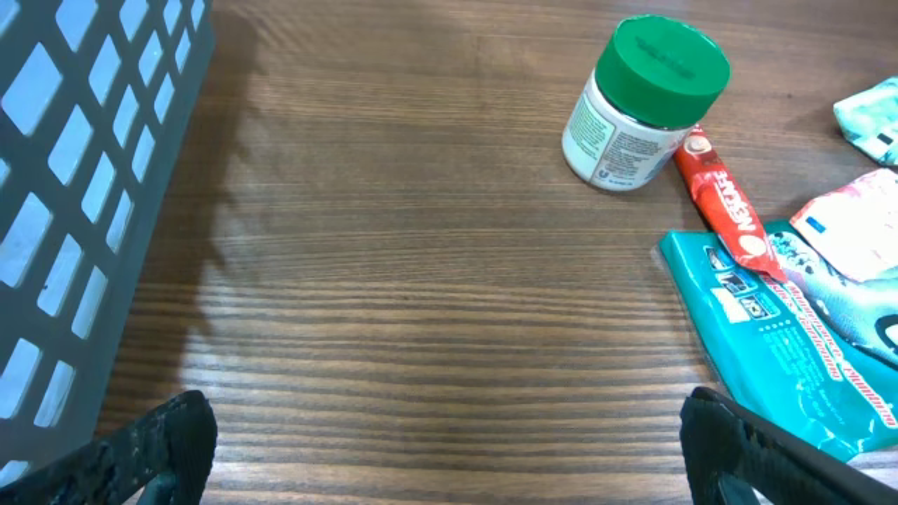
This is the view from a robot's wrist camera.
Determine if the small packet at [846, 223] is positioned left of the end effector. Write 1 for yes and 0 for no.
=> 0
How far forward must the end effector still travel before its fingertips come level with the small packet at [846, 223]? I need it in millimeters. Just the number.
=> 180
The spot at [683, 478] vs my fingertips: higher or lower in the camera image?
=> lower
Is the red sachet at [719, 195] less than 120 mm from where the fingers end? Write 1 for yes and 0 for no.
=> 0
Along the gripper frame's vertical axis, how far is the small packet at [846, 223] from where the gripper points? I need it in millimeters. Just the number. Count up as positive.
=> -31
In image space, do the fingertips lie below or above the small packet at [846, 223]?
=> below
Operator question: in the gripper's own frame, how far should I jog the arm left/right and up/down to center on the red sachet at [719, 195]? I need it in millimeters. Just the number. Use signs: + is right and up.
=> (170, -22)
